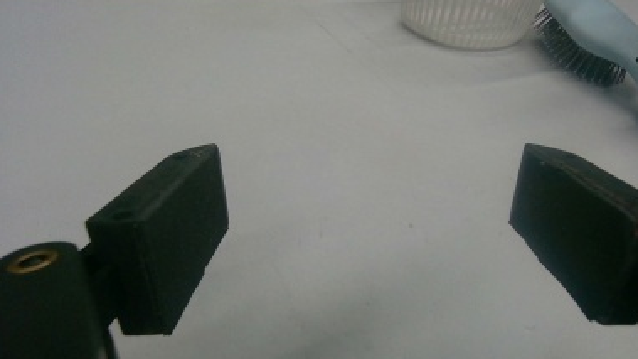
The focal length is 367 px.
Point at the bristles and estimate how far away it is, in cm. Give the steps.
Pixel: (578, 58)
Endpoints: (536, 24), (614, 86)
Span in the image = √((614 − 536)² + (86 − 24)²) = 100 px
Real span ≈ 8.8 cm
Distance from the camera = focal length × real span / span in the image = 367 × 8.8 / 100 = 32.3 cm
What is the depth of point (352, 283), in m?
0.144
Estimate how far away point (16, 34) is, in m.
0.247
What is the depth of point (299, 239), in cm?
15.5
